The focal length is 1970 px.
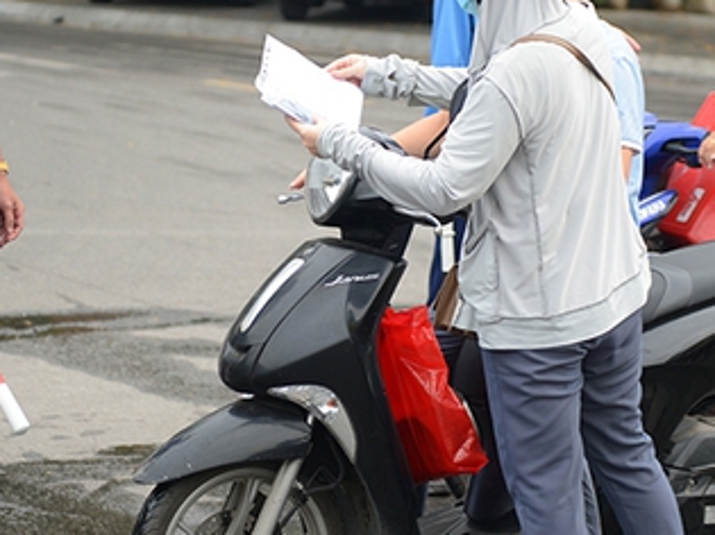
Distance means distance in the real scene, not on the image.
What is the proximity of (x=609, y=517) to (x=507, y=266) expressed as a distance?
0.84 m

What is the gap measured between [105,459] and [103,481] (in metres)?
0.25

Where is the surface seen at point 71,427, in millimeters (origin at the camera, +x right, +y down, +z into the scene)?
(-970, 542, 6700)

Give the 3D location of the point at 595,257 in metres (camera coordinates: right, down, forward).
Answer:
(0.52, -0.02, 4.31)

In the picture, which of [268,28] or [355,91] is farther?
[268,28]

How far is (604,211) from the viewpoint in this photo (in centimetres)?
433

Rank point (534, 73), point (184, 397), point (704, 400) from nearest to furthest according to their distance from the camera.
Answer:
point (534, 73) → point (704, 400) → point (184, 397)

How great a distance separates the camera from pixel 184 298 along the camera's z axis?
28.7 ft

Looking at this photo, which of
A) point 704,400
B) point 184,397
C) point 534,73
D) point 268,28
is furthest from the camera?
point 268,28

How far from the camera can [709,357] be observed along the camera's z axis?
16.0 ft

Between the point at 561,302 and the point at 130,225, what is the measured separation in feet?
20.3

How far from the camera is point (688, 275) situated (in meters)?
4.95

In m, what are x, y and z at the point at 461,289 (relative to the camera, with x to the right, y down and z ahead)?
(0.23, 0.05, 4.38)

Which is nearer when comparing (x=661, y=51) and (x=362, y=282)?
(x=362, y=282)

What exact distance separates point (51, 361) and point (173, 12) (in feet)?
51.1

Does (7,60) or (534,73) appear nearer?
(534,73)

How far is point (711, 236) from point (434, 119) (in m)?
0.97

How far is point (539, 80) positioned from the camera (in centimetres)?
419

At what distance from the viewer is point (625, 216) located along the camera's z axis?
4.41 meters

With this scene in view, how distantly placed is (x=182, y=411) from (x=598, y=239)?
291cm

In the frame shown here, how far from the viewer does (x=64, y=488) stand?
6011mm

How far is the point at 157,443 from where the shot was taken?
6551 millimetres

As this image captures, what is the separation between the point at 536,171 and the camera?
13.9 feet
